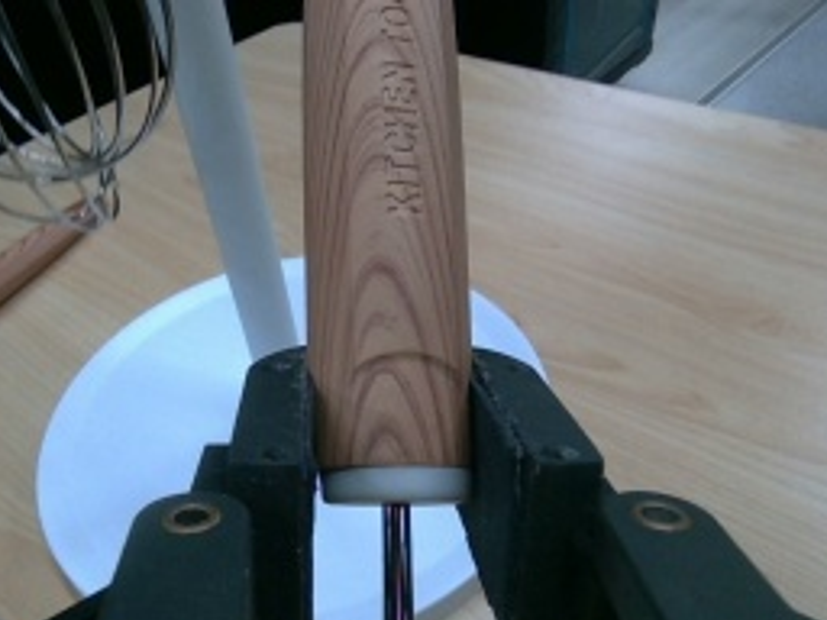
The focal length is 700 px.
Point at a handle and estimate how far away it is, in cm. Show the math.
Position in the image: (382, 79)
Opposite edges: (308, 253), (467, 249)
Apparent size = sqrt((467 - 308)^2 + (253 - 249)^2) = 159 px
Real size: about 2.3 cm
Distance from the camera = focal length * real size / apparent size = 700 * 2.3 / 159 = 10.1 cm
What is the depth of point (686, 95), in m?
1.838
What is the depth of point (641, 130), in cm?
43.0
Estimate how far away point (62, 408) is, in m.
0.304
